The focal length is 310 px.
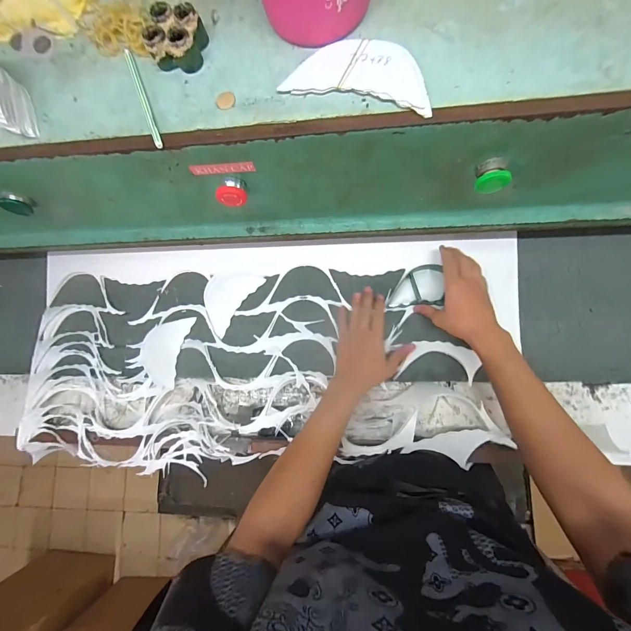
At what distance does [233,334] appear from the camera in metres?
0.60

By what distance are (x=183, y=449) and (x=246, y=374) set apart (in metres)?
0.18

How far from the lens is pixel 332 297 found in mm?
587

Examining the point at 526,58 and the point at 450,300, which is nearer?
the point at 526,58

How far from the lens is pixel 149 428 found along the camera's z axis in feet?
1.97

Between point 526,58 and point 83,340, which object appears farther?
point 83,340

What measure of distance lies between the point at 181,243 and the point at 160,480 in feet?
4.85

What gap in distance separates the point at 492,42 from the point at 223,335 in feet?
1.81

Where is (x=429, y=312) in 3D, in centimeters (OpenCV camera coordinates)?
(19.5, -0.5, 53.8)

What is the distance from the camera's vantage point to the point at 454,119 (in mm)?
311

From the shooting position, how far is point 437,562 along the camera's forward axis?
0.30m

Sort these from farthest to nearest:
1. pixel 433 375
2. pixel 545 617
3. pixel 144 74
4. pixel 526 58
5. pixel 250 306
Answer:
1. pixel 250 306
2. pixel 433 375
3. pixel 144 74
4. pixel 526 58
5. pixel 545 617

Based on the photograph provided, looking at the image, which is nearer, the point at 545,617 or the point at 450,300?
the point at 545,617

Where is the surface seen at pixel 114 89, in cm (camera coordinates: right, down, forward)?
(-22.9, -25.8, 35.9)

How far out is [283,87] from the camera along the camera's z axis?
0.33 metres

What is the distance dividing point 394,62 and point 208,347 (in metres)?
0.51

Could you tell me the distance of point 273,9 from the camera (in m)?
0.32

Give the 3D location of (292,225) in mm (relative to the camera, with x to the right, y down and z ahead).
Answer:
(-38, -149, 522)

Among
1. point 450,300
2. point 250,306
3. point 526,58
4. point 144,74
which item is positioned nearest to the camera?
point 526,58

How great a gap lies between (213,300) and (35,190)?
0.31m

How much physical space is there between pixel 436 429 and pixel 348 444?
0.16 m

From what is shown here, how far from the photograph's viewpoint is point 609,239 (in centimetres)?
55.3

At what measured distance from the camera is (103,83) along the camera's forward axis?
362 mm
